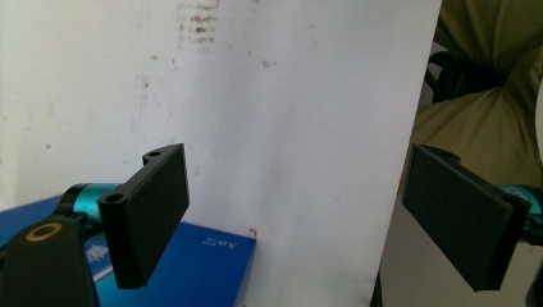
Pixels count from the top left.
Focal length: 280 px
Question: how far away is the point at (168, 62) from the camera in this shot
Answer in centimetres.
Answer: 30.8 centimetres

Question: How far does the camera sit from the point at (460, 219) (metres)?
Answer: 0.078 metres

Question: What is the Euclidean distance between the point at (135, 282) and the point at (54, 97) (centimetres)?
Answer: 35.2 centimetres

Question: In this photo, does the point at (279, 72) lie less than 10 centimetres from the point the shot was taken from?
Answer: no

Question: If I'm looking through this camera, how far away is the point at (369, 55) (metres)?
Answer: 0.284 metres

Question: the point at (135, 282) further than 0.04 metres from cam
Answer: yes

